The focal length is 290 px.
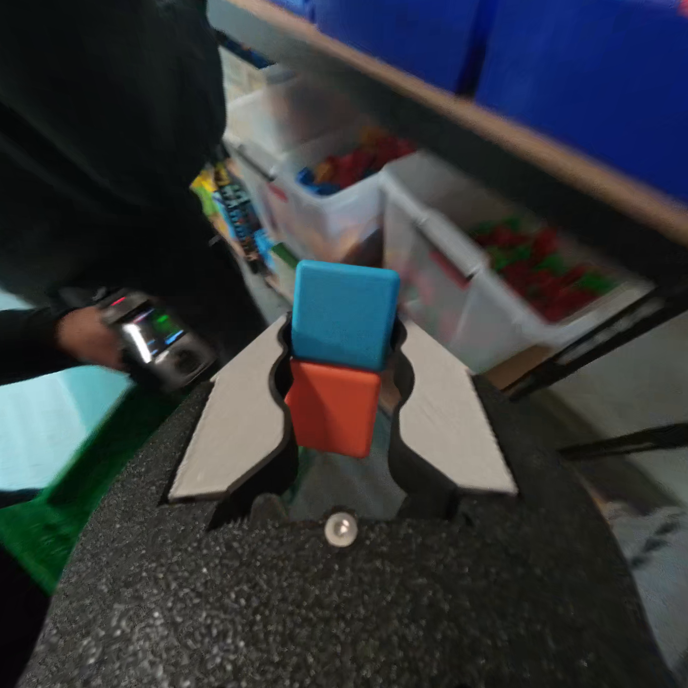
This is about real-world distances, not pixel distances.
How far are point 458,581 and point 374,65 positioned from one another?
0.538 metres

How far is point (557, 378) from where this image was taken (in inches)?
17.54

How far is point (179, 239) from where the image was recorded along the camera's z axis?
44.0cm

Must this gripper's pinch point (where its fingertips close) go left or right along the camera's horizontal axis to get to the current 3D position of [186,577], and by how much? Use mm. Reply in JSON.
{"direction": "left", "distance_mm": 24}

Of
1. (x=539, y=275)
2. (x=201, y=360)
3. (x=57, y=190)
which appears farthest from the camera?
(x=539, y=275)

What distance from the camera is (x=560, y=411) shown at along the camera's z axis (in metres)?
1.294

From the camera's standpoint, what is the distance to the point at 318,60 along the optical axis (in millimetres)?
449

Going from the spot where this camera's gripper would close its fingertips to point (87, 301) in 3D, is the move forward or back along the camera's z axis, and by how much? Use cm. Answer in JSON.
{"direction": "forward", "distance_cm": 23.8}

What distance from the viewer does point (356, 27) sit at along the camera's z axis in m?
0.379

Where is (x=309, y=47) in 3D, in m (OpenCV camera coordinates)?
(-0.053, -0.459, 0.446)

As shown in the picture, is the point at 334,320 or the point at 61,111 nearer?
the point at 334,320

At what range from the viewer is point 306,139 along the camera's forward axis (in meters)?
0.789

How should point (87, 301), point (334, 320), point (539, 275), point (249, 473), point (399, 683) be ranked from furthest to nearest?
point (539, 275) → point (87, 301) → point (334, 320) → point (249, 473) → point (399, 683)

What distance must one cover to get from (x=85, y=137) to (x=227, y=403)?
0.370 meters

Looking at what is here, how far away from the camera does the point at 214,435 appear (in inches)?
2.88

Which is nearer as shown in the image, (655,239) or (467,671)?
(467,671)

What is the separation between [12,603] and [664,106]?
2.202 ft

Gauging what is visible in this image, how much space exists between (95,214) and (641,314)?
64.2 cm

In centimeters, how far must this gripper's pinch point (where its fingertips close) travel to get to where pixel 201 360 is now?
16.0

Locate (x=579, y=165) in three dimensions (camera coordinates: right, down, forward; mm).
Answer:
(233, -177, 285)

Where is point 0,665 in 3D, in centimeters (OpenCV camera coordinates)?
(-26.4, 24.7, 22.2)

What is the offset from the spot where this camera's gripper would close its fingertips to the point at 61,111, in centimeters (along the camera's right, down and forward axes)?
(-25.8, -19.9, 11.1)

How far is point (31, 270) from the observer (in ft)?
1.195

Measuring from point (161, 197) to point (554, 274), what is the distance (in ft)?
2.873

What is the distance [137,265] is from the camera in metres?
0.415

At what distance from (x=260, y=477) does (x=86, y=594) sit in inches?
1.23

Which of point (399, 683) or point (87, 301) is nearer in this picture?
point (399, 683)
